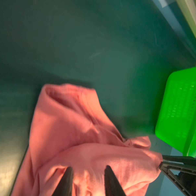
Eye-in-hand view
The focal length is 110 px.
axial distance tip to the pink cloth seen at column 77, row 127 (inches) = 3
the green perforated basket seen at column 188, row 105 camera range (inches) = 10
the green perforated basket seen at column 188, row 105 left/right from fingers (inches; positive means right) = 9
